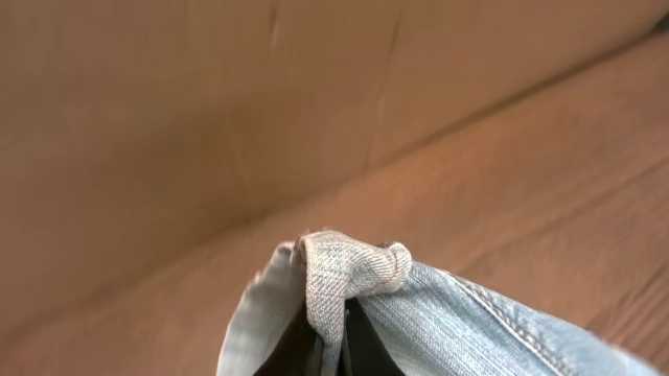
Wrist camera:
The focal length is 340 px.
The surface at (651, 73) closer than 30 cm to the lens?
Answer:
No
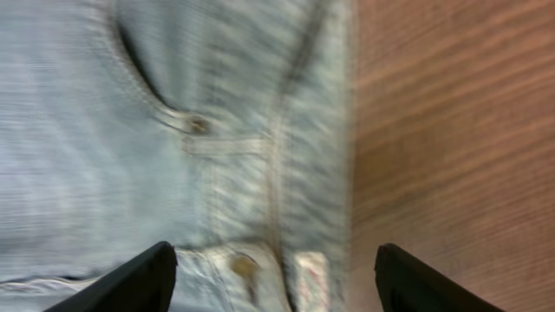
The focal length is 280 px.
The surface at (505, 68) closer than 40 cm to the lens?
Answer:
Yes
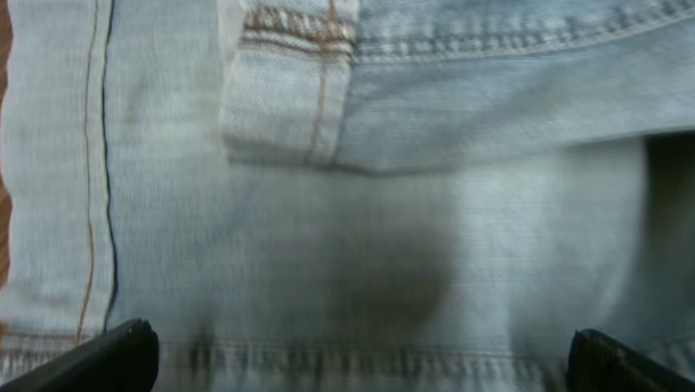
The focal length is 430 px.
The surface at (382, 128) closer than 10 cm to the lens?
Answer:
No
